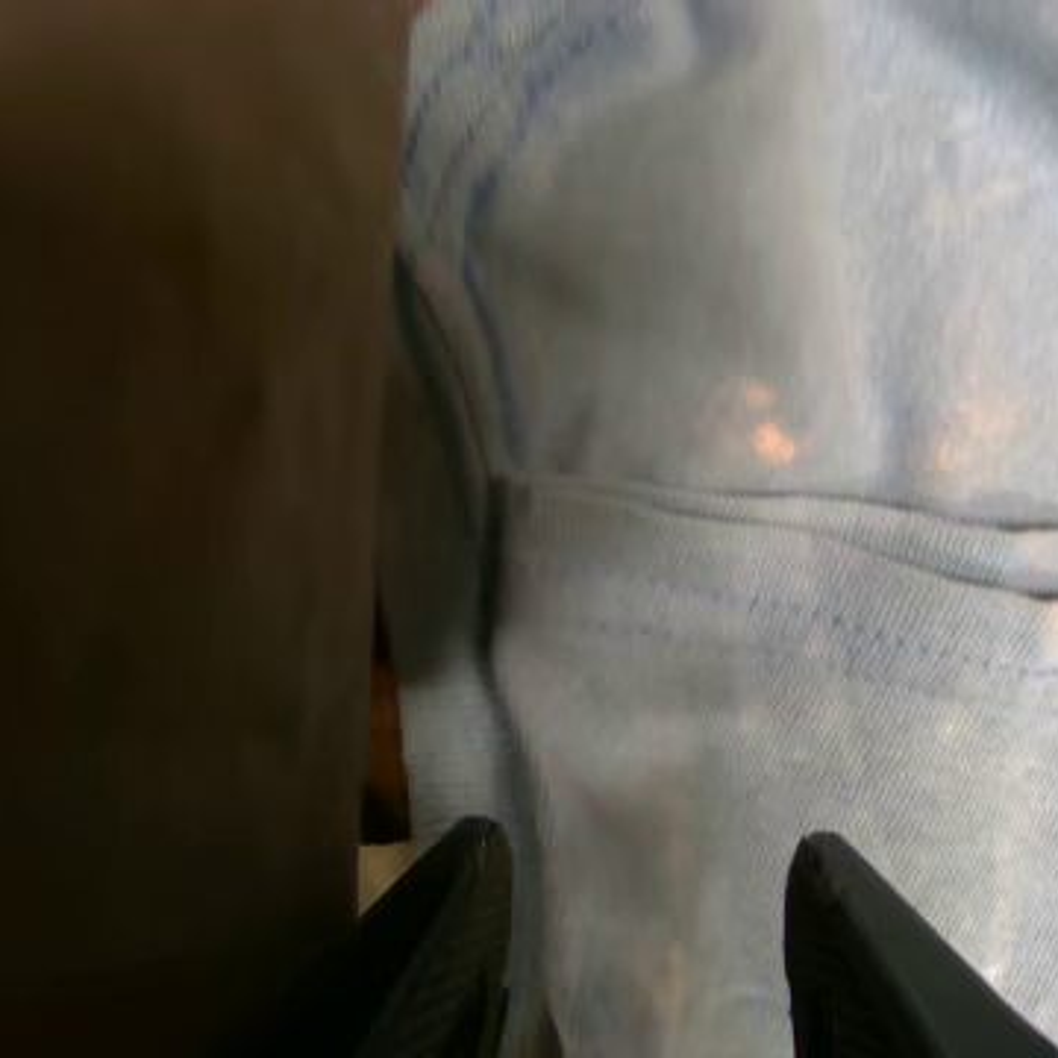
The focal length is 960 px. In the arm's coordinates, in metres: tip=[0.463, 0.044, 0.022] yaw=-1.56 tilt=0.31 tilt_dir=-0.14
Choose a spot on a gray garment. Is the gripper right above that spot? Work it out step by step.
Gray garment: at (897, 277)
Where the gripper would land: (640, 763)
Gap right in the image ≈ 0.031 m
Gap up in the image ≈ 0.061 m
Image right, in the arm's axes = (cos(yaw), sin(yaw)) = (cos(-1.56), sin(-1.56)) = (0.011, -1.000)
Image up, in the arm's axes = (-sin(yaw), cos(yaw)) = (1.000, 0.011)
Move = gap right × image right + gap up × image up = 0.031 × (0.011, -1.000) + 0.061 × (1.000, 0.011) = (0.061, -0.030) m
Target = tip + move = (0.463, 0.044) + (0.061, -0.030) = (0.524, 0.014) m
Length of the move = √(0.061² + (-0.030)²) = 0.068 m
Lined up (within 0.02 m)? 0.068 ≥ 0.02, so no
